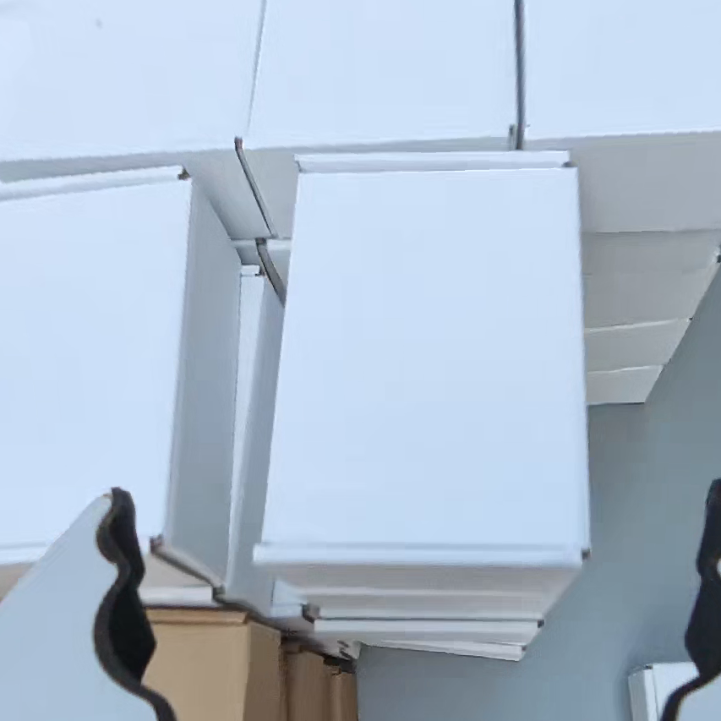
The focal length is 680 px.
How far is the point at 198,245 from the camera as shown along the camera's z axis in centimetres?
29.3

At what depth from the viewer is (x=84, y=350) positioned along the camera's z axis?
0.868 feet

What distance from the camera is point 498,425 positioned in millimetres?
222

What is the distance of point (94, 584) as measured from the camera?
98 millimetres

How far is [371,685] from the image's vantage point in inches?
16.73

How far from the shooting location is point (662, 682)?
13.79 inches

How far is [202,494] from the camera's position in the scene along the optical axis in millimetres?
255

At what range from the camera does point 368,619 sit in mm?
297

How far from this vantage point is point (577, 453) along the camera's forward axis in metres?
0.212
